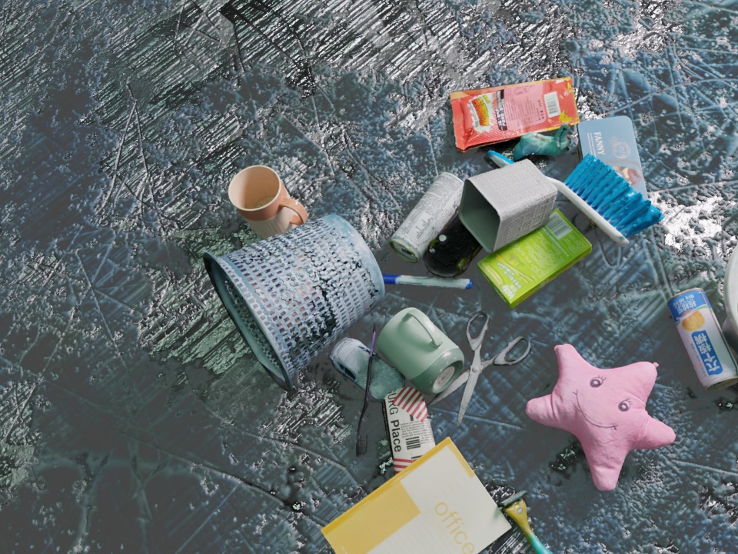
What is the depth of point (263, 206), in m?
1.087
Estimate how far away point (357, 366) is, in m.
1.010
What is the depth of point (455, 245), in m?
1.071
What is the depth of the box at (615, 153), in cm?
110.1
